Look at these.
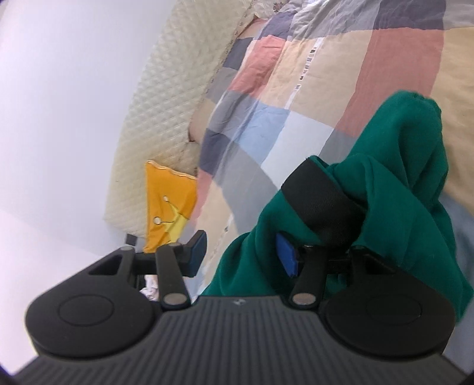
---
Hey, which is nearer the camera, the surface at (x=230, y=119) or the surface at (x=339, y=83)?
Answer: Closer: the surface at (x=339, y=83)
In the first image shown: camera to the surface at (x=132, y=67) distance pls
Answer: The surface at (x=132, y=67) sits about 96.2 centimeters away.
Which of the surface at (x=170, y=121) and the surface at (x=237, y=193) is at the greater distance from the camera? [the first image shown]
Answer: The surface at (x=170, y=121) is the farther one.
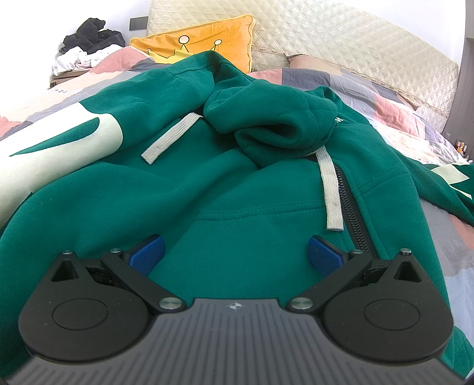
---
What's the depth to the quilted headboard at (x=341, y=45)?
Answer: I'd estimate 81.1 centimeters.
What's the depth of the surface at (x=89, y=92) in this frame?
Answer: Roughly 47.6 centimeters.
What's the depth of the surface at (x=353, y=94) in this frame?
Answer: Close to 63.5 centimeters.
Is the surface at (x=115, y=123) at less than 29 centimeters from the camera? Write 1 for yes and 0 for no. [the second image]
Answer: 1
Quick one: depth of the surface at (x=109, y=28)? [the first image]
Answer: That's 82.4 centimeters.
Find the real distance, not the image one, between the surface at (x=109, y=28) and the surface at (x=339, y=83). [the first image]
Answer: I get 121.3 centimeters.
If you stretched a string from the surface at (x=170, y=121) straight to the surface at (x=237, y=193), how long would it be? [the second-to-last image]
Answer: It's about 65.9 centimeters.
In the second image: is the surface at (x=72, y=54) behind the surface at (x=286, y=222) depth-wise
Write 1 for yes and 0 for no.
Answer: 1
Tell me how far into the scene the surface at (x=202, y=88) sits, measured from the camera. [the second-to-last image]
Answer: The depth is 100.6 centimeters.
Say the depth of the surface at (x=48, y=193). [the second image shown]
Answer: 10.3 centimeters, roughly.
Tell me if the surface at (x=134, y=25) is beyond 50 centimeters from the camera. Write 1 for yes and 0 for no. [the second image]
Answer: 1
